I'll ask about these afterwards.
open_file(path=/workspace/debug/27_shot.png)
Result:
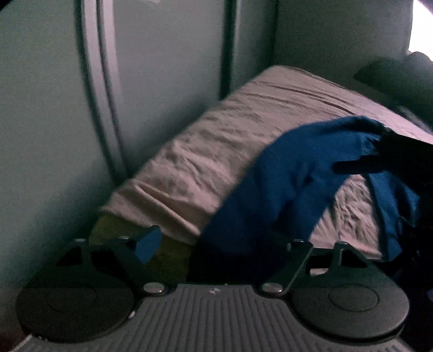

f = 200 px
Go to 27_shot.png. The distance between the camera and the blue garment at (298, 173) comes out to 26.2 cm.
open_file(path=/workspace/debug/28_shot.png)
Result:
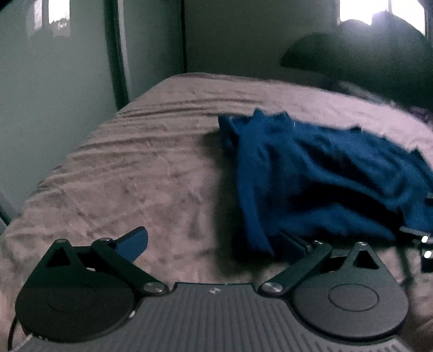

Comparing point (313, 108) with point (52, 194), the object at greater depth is point (313, 108).
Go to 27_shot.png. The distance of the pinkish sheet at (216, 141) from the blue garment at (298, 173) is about 13.0 cm.
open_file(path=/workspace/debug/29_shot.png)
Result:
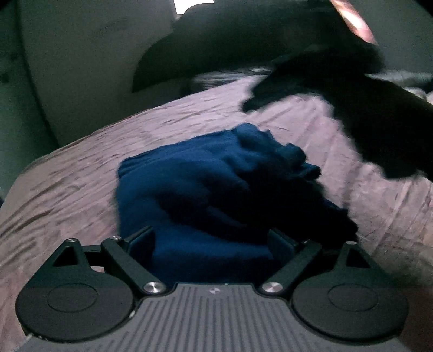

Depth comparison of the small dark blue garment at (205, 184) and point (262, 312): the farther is the small dark blue garment at (205, 184).
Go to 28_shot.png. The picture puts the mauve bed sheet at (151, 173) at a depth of 23.7 cm.
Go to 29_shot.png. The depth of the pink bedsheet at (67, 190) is 31.9 cm.
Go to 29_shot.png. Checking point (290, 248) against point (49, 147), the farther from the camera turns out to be point (49, 147).
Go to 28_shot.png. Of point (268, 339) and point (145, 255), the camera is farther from point (145, 255).
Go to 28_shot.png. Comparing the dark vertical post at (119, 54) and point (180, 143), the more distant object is the dark vertical post at (119, 54).
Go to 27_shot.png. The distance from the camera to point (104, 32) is 34.2 cm.
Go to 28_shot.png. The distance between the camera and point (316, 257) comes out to 8.0 cm.
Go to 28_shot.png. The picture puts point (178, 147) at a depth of 28.2 cm.
